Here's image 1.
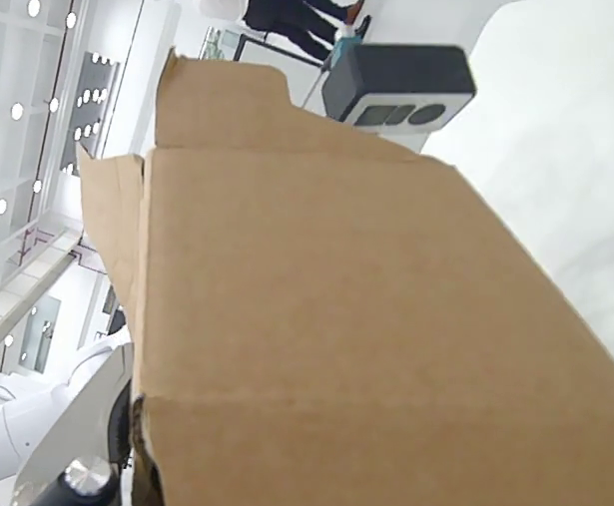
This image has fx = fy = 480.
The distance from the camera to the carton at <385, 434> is 6.7 cm.
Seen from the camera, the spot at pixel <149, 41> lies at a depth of 610.0 cm.
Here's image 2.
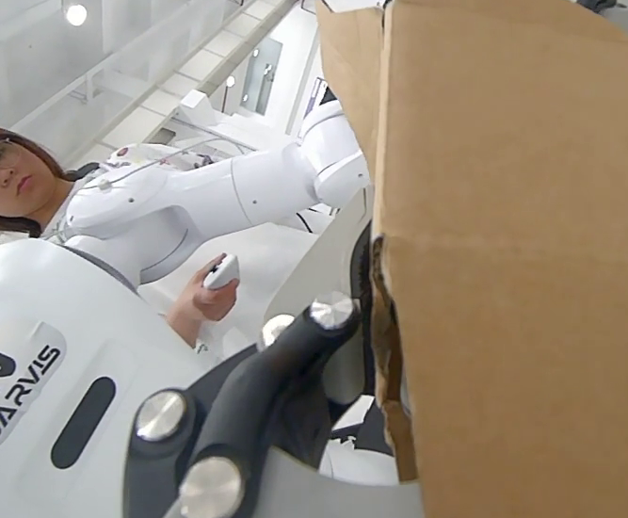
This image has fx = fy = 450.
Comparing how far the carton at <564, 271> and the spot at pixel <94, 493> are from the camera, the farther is the spot at pixel <94, 493>.
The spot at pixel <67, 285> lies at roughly 44.4 cm from the camera.
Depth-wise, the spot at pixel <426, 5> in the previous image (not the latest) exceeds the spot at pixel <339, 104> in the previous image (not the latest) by 236.6 cm.
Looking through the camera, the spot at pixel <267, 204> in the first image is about 11.1 cm away.
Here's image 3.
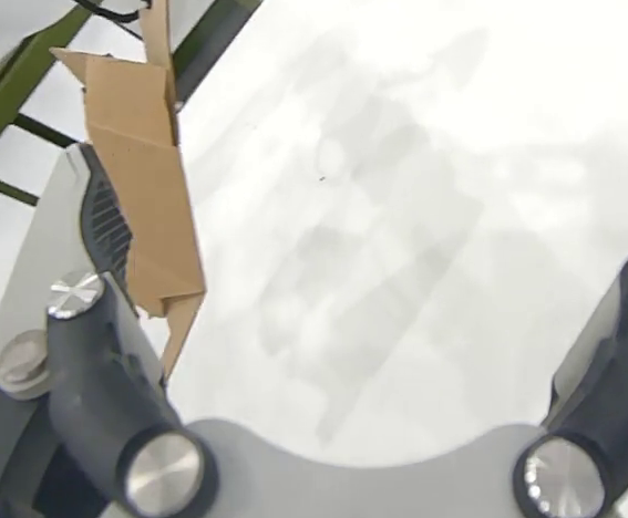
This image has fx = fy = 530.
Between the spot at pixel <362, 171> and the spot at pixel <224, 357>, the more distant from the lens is the spot at pixel <224, 357>.
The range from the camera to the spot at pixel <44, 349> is 9.0 cm.
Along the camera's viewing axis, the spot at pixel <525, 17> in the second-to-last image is 10.2 cm out.
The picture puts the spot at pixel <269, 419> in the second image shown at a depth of 7.5 cm.
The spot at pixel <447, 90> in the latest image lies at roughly 38.8 cm from the camera.
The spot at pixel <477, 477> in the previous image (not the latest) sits 5.7 cm from the camera.
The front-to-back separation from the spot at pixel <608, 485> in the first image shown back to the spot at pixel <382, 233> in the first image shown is 3.9 cm.
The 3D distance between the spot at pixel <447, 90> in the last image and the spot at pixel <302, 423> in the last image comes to 26.5 cm.
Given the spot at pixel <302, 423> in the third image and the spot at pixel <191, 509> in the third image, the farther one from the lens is the spot at pixel <302, 423> in the third image.
